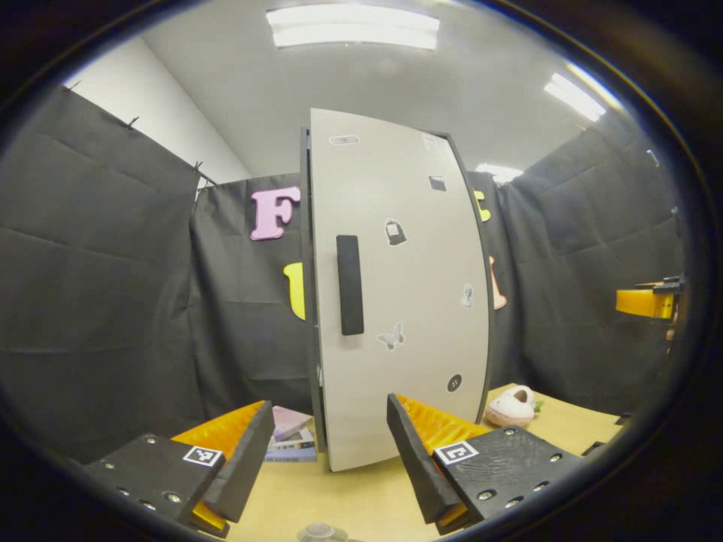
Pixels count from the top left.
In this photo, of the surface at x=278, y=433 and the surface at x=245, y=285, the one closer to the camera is the surface at x=278, y=433.
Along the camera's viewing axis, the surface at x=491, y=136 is 191.3 centimetres out.
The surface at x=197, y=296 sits 97.0 centimetres from the camera.
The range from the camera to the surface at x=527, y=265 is 107.1 centimetres.
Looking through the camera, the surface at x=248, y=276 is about 106.1 centimetres away.
